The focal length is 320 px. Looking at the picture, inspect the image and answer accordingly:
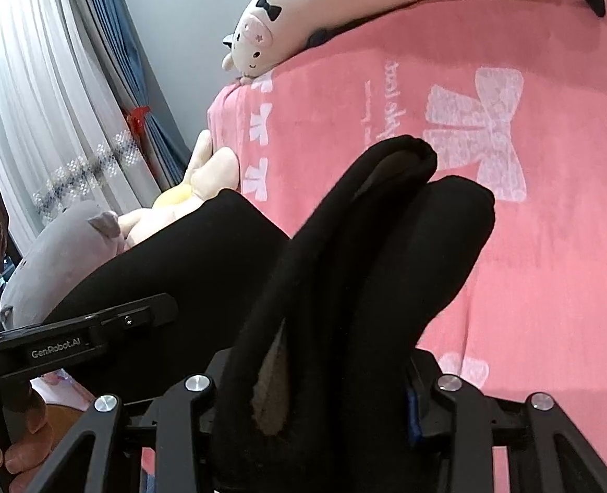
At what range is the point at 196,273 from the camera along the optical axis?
0.708 ft

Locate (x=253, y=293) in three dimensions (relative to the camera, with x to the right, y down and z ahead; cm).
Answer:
(-3.5, 3.3, 21.9)

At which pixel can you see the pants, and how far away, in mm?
(367,264), 99 mm

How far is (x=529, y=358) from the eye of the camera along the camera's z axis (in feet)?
1.023

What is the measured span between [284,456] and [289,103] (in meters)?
0.815

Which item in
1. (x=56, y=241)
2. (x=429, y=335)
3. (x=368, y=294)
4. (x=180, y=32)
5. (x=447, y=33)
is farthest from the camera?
(x=180, y=32)

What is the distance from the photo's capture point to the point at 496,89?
19.47 inches

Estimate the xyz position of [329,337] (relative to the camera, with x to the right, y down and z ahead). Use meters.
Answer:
(0.007, 0.027, 0.091)

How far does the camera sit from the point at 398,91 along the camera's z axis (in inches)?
23.91

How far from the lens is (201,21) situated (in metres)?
0.915

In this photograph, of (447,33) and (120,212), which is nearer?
(447,33)

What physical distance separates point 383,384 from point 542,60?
0.688 m

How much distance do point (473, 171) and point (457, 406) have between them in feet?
1.931

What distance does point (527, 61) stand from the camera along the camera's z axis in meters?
0.438

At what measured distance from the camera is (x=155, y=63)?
3.675 feet

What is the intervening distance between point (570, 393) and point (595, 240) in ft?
0.919

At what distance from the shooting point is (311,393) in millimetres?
82

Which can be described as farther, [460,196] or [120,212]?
[120,212]
